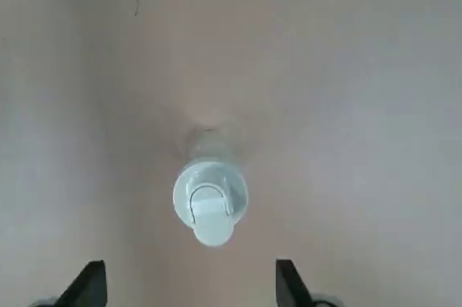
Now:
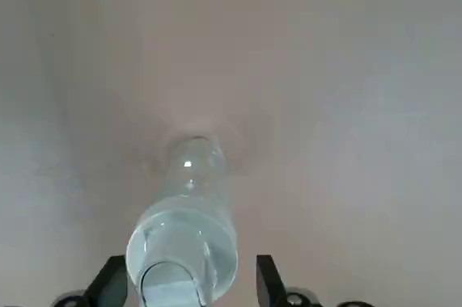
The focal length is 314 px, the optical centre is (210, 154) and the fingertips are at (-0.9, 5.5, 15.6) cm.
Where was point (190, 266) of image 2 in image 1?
[221, 188]
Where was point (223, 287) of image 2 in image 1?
[237, 215]
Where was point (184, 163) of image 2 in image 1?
[200, 147]
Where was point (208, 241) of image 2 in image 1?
[228, 182]
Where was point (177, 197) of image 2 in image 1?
[206, 156]
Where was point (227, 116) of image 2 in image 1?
[233, 112]
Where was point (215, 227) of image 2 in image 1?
[233, 173]
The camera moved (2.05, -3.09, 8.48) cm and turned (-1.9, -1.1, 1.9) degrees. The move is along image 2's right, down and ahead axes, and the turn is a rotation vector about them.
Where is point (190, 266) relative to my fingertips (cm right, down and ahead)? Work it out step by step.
In image 1: (221, 188)
Lens distortion: small
Corrected for the turn = (221, 188) rotated by (1.9, 1.1, -1.9) degrees = (228, 177)
Shift in y = 177 - 266 = -89 px
Pixels from centre = 177 - 154 = 23 px
Depth = (focal length * move down - pixels from centre * move ahead) / shift = (314 * (-3.09) - 23 * 8.48) / (-89) = (-970.26 - 195.04) / (-89) = -1165.3 / (-89) = 13.1 cm
Right of the camera = (x - centre x) * depth / focal length = (190 - 210) * 13.1 / 314 = -0.8 cm
Down from the camera = (y - centre y) * depth / focal length = (266 - 154) * 13.1 / 314 = 4.7 cm
From the fingertips = (right, down, depth) - fingertips = (-0.8, 4.7, 13.1) - (-0.9, 5.5, 15.6) = (0.1, -0.8, -2.5) cm
Between the fingers? maybe
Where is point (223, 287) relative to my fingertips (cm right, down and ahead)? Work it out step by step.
In image 1: (237, 215)
Lens distortion: small
Corrected for the turn = (237, 215) rotated by (1.9, 1.1, -1.9) degrees = (245, 203)
Shift in y = 203 - 287 = -84 px
Pixels from centre = 203 - 154 = 49 px
Depth = (focal length * move down - pixels from centre * move ahead) / shift = (314 * (-3.09) - 49 * 8.48) / (-84) = (-970.26 - 415.52) / (-84) = -1385.78 / (-84) = 16.5 cm
Right of the camera = (x - centre x) * depth / focal length = (223 - 210) * 16.5 / 314 = 0.7 cm
Down from the camera = (y - centre y) * depth / focal length = (287 - 154) * 16.5 / 314 = 7.0 cm
From the fingertips = (right, down, depth) - fingertips = (0.7, 7.0, 16.5) - (-0.9, 5.5, 15.6) = (1.6, 1.5, 0.9) cm
Between the fingers? maybe
